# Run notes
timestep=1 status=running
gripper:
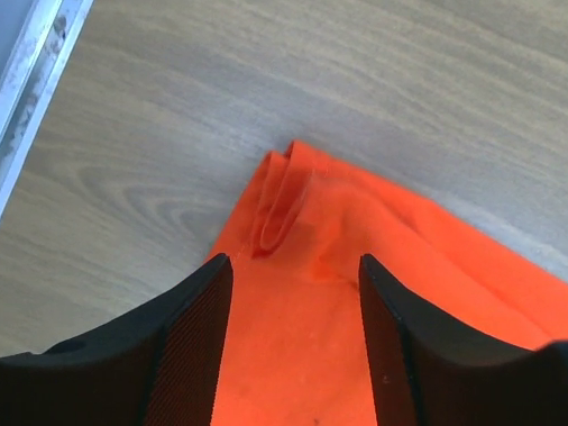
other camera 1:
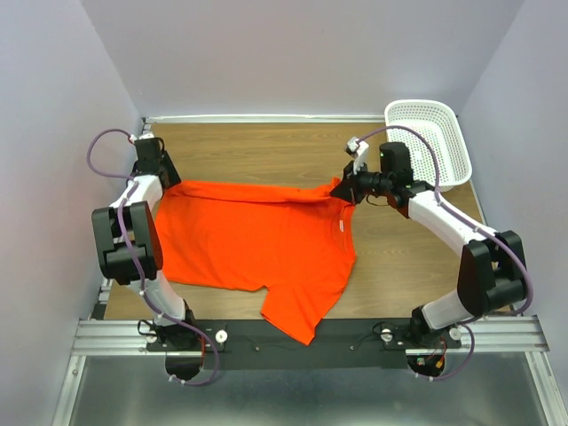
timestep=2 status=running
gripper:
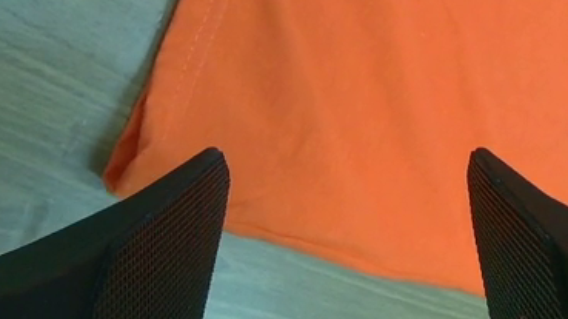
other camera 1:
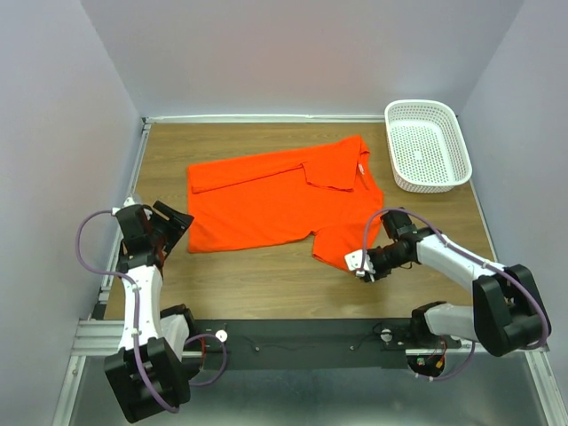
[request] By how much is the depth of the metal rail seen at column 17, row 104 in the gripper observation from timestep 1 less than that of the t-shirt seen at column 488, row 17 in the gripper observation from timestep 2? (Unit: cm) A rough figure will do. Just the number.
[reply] 12
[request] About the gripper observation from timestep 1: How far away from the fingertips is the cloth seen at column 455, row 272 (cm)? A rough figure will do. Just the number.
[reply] 10
